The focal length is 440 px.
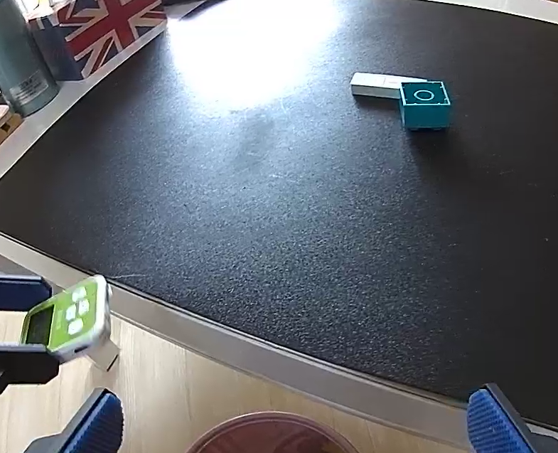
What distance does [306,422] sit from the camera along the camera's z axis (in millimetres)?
417

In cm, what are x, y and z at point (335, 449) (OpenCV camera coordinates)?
(6.3, 24.9, 44.3)

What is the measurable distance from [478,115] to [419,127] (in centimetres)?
5.3

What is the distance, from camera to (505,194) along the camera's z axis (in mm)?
233

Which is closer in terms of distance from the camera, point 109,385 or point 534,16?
point 534,16

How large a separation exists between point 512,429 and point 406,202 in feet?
0.562

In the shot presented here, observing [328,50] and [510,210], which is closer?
[510,210]

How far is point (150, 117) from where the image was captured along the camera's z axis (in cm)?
36.2

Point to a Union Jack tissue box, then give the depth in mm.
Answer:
(106,15), 461 mm

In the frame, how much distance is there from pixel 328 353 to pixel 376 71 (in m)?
0.250

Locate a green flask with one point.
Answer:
(7,50)

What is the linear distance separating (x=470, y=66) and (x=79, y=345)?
0.354 metres

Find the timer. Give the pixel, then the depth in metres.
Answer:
(67, 321), 0.160 metres

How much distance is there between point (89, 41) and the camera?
455 mm

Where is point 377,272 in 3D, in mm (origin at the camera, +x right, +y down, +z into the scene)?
(49, 23, 214)

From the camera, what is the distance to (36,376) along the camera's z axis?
14.1 centimetres

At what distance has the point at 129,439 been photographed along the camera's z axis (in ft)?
2.039

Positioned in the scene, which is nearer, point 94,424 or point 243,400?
point 94,424

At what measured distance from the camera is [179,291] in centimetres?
23.0

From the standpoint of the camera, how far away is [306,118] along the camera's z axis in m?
0.314

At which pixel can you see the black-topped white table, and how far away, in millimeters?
(434, 417), 172 millimeters
